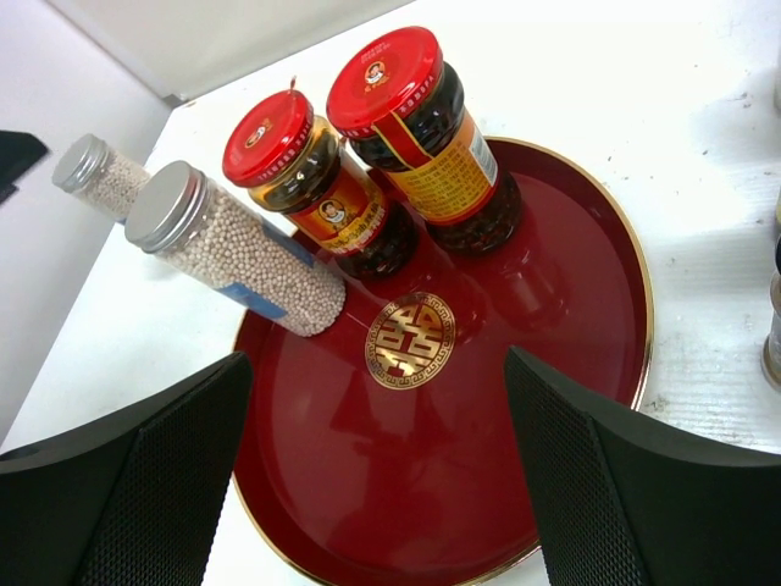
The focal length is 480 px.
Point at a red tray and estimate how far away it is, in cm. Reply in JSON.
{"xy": [383, 479], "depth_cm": 29.2}
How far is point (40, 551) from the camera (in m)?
0.06
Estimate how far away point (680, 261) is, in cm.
25.7
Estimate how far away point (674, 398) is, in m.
0.23
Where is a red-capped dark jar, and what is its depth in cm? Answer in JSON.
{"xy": [397, 97], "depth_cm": 22.0}
